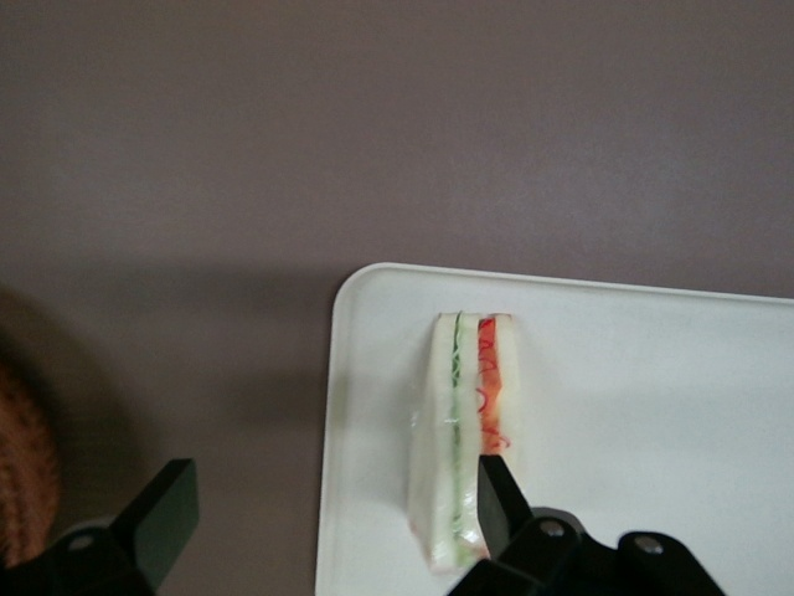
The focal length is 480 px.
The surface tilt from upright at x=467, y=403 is 48 degrees.
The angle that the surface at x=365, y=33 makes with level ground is 0 degrees.
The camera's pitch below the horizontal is 83 degrees.
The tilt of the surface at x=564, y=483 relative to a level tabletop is 0 degrees.
